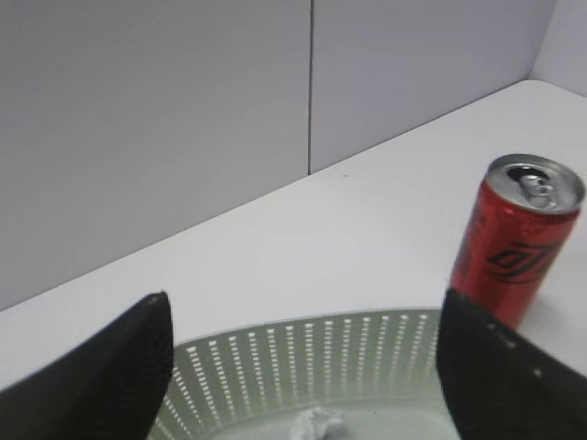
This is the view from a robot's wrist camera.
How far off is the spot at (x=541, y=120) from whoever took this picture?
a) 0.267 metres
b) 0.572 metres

b) 0.572 metres

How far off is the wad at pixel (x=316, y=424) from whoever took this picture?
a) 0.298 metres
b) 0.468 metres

a) 0.298 metres

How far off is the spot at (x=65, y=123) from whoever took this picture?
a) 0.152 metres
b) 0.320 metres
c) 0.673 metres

b) 0.320 metres

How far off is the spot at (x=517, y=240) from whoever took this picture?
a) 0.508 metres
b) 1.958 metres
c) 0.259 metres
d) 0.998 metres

c) 0.259 metres

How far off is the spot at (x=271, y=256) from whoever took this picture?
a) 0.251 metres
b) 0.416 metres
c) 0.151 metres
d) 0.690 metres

b) 0.416 metres

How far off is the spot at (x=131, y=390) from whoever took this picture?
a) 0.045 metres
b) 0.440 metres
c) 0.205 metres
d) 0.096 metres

d) 0.096 metres

